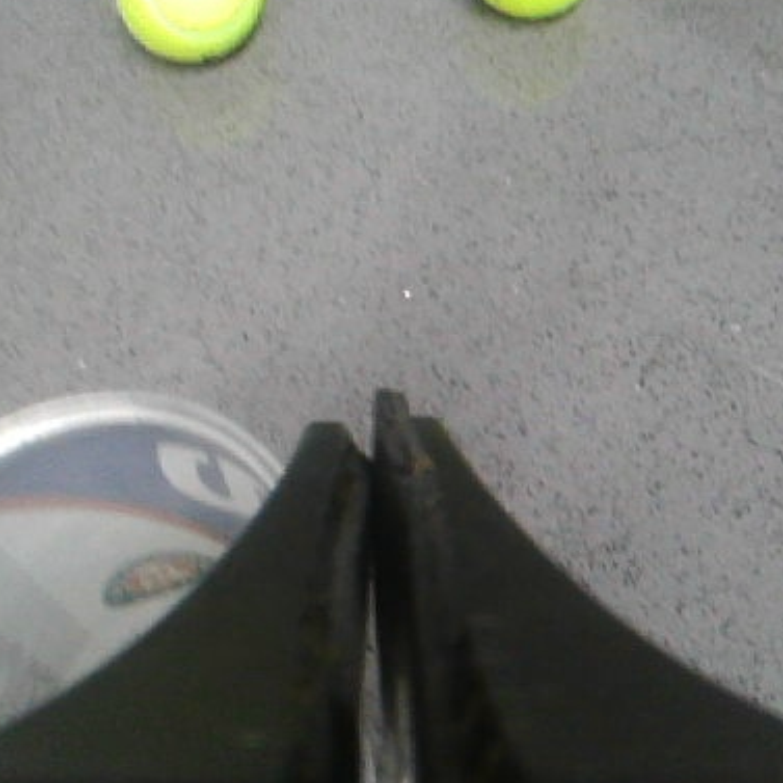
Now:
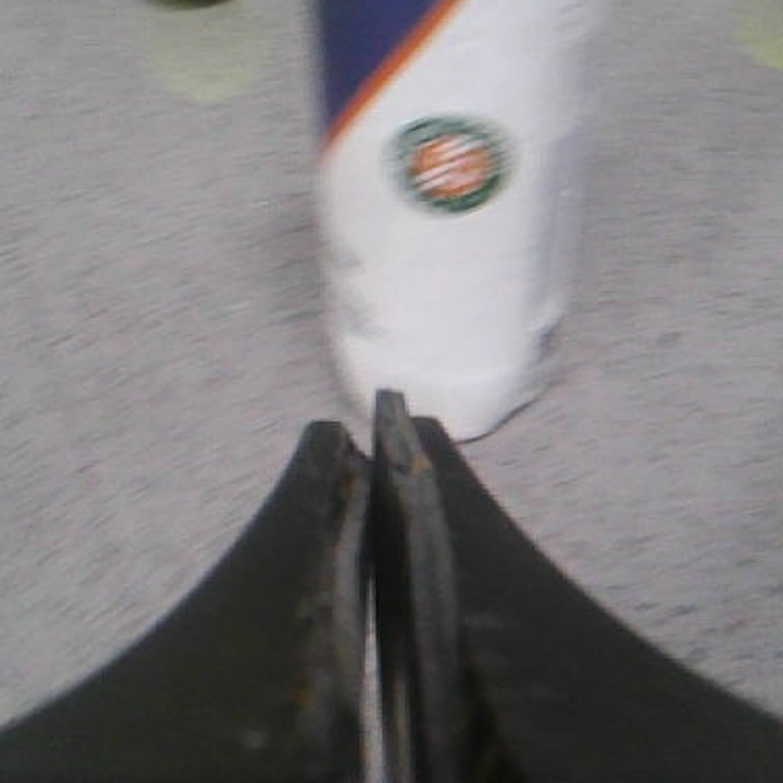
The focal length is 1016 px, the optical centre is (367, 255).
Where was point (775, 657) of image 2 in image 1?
out of view
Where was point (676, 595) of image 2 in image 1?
out of view
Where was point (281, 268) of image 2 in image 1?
hidden
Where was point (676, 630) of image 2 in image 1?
out of view
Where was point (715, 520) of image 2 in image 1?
out of view
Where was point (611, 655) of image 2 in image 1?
on the gripper
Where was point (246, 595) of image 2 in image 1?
on the gripper
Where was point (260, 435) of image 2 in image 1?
out of view
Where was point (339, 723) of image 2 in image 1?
on the gripper
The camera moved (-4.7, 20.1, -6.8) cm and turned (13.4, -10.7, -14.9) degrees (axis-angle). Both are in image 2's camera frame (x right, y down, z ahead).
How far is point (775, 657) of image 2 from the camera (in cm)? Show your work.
Match in image 1: out of view, so can't triangulate
Depth by eye: about 26.9 cm
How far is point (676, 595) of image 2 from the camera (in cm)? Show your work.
Match in image 1: out of view, so can't triangulate
Depth by eye: about 28.3 cm
